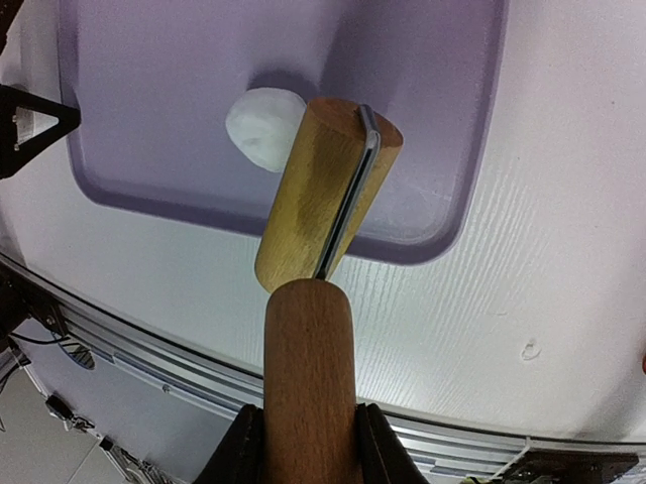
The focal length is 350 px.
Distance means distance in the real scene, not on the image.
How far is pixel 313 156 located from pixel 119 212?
226mm

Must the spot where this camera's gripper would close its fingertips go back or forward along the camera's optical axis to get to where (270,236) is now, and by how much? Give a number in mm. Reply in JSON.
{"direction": "forward", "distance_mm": 59}

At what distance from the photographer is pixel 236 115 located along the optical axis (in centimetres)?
17.7

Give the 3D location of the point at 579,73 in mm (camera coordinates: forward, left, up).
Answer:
(139, -147, 94)

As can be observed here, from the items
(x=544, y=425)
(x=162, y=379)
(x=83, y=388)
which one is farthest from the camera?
(x=83, y=388)

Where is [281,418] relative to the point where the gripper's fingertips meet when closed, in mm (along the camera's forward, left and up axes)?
(-16, 11, 8)

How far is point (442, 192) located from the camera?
195 millimetres

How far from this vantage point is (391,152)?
0.127m

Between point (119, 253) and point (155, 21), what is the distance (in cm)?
21.1

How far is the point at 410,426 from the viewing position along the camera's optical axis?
30.0 centimetres

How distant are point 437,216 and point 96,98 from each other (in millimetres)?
267

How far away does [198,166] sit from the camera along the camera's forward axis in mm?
228

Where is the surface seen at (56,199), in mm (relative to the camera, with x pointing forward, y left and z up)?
(290, 269, 45)

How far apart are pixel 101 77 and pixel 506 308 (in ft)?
1.139

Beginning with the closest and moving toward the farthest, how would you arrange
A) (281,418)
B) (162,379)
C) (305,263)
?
(281,418) → (305,263) → (162,379)

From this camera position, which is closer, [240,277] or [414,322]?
[414,322]

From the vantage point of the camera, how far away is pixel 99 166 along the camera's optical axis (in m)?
0.252

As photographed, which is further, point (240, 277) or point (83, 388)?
point (83, 388)

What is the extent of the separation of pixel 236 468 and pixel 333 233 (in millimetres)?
81

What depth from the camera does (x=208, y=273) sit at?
0.903 ft

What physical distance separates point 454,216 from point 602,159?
10.4 centimetres

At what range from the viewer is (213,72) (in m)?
0.193

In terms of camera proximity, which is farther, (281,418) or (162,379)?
(162,379)

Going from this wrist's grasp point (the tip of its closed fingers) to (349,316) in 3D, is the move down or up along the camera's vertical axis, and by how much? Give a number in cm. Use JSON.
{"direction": "up", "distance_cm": 2.9}

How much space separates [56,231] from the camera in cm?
31.5

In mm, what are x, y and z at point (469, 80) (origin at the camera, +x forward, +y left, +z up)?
(161, -83, 88)

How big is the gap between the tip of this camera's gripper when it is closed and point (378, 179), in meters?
0.088
